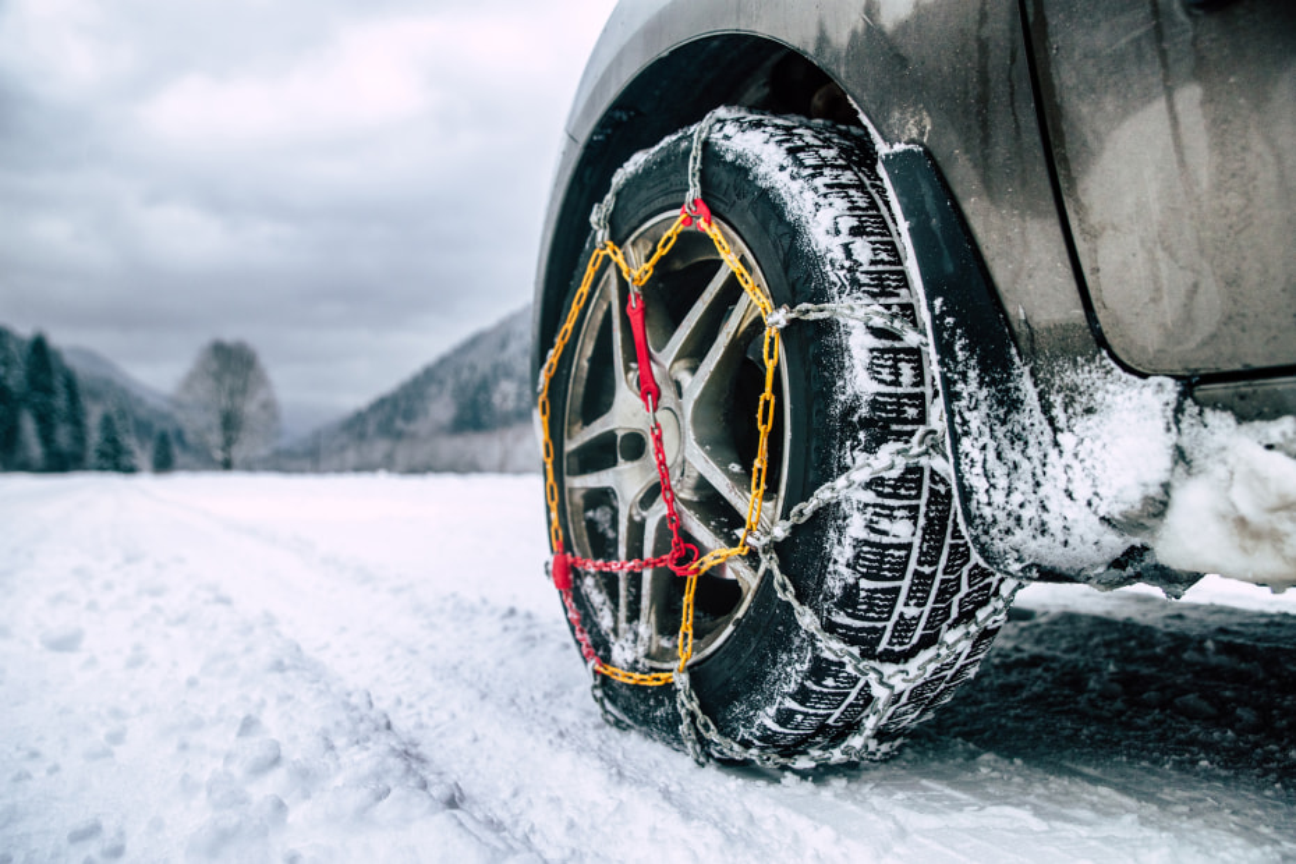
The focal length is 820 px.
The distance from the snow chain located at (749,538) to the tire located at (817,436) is 135 millimetres.
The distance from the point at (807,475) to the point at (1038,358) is 228 millimetres.
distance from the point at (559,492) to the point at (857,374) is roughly 602 millimetres
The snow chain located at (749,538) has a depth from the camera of 827 millimetres.
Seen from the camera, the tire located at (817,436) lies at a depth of 759 millimetres.
